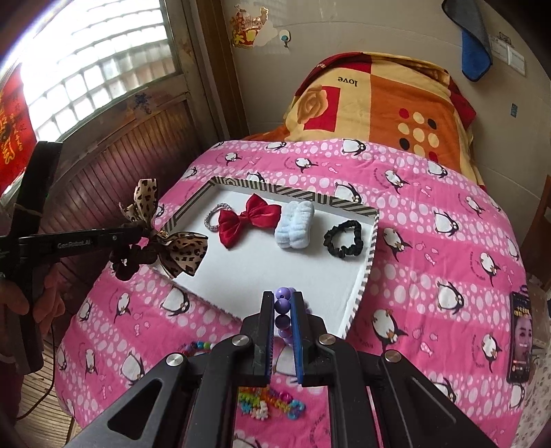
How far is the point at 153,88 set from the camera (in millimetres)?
405

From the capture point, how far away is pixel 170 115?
50.8 cm

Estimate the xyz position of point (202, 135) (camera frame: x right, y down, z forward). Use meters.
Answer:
(-0.271, -0.394, 0.661)

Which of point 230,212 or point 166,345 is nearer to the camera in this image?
point 166,345

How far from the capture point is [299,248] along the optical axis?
313 millimetres

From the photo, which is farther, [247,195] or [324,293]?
[247,195]

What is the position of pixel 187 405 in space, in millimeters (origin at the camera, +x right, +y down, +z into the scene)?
(-28, 51, 49)

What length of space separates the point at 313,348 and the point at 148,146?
65.5 cm

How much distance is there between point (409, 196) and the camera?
0.33 meters

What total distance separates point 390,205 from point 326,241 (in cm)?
14.7

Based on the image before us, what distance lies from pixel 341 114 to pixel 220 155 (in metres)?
0.33

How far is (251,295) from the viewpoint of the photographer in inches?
10.84

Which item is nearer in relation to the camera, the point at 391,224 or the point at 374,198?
the point at 391,224

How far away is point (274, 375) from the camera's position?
0.21 m

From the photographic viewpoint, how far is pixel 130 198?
493mm

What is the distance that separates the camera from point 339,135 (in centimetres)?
43.4

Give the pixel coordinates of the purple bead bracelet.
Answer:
[283,305]

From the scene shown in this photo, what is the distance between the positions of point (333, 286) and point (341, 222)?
0.12 meters
